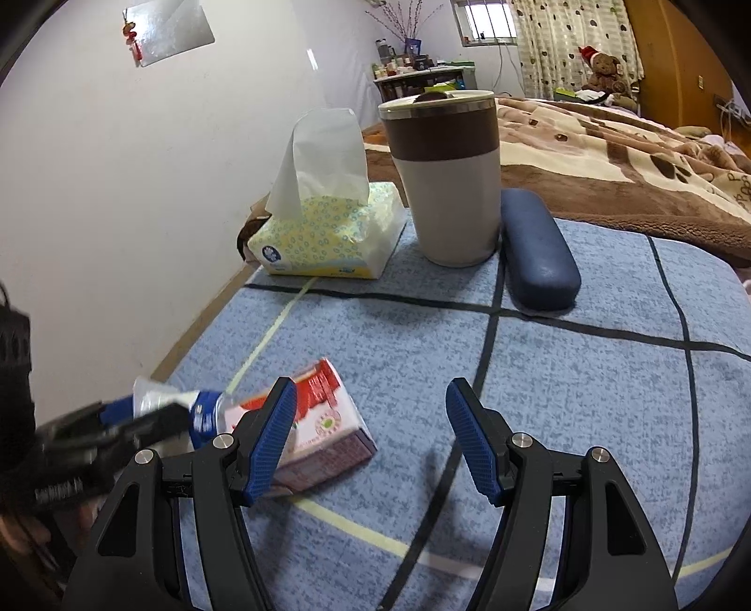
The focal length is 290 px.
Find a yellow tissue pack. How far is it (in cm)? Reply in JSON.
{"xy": [340, 236], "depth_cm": 23.1}
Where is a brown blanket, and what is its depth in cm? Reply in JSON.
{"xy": [598, 185], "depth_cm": 33.9}
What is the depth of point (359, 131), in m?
0.20
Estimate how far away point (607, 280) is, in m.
0.17
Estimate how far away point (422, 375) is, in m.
0.17
